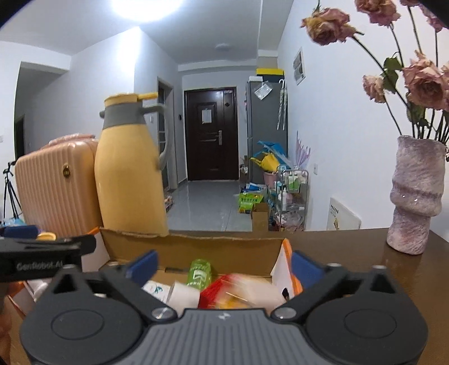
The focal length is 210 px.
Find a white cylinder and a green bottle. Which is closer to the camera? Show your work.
White cylinder: at (184, 295), depth ≈ 16.9 cm
Green bottle: at (200, 274), depth ≈ 27.4 cm
Depths: 16.9 < 27.4
Closer to the camera: white cylinder
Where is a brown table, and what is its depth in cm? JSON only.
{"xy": [351, 247], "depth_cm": 37.1}
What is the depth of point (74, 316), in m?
0.043
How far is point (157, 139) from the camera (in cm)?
323.4
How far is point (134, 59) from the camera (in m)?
2.077
